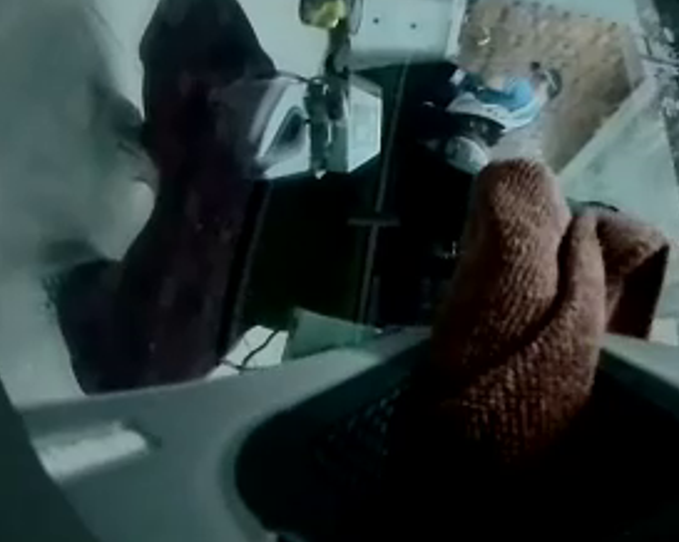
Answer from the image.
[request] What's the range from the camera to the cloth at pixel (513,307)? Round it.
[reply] about 0.08m
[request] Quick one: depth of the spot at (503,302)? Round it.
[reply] about 0.08m
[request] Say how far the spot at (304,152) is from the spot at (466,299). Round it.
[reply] about 0.38m
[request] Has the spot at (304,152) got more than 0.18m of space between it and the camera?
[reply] yes
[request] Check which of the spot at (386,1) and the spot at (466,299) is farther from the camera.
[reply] the spot at (386,1)
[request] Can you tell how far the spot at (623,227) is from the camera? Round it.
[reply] about 0.08m
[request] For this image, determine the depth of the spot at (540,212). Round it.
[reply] about 0.08m
